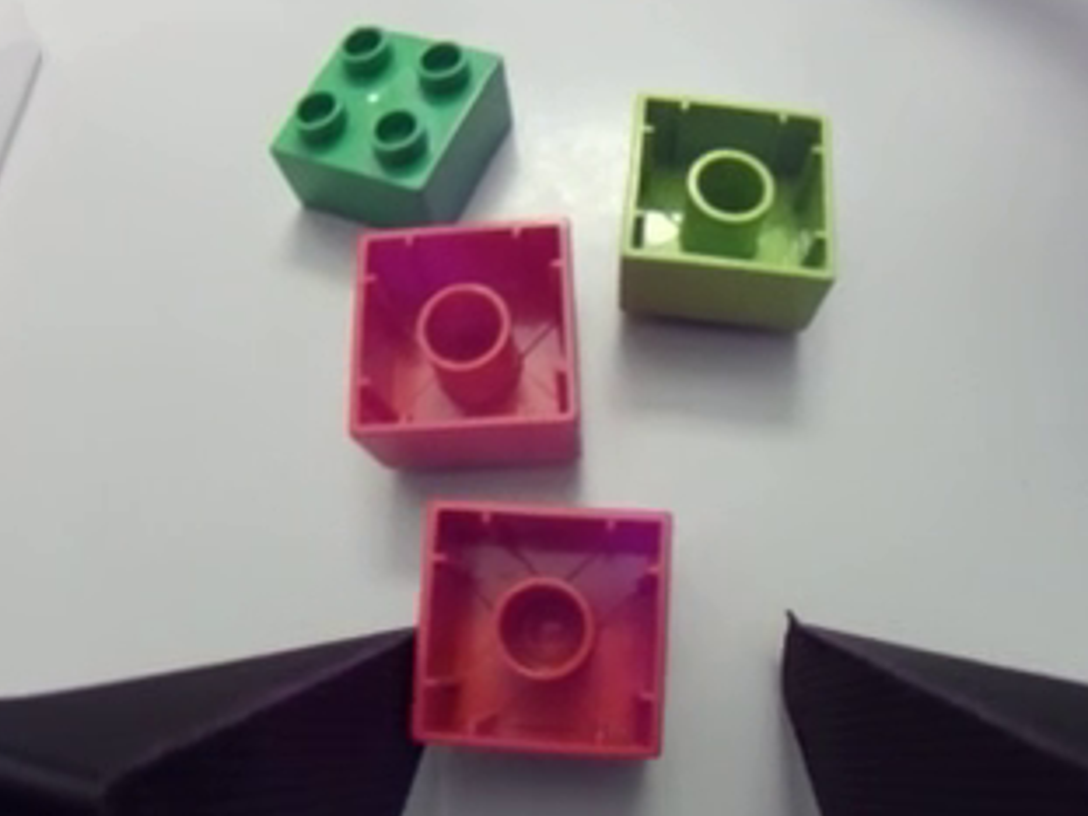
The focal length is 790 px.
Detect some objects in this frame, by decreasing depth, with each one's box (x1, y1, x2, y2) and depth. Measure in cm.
1. lime green toy block: [619, 95, 833, 329], 12.4 cm
2. lime green toy block: [269, 25, 511, 228], 12.2 cm
3. red toy block: [350, 221, 581, 469], 11.6 cm
4. red toy block: [413, 501, 672, 760], 10.6 cm

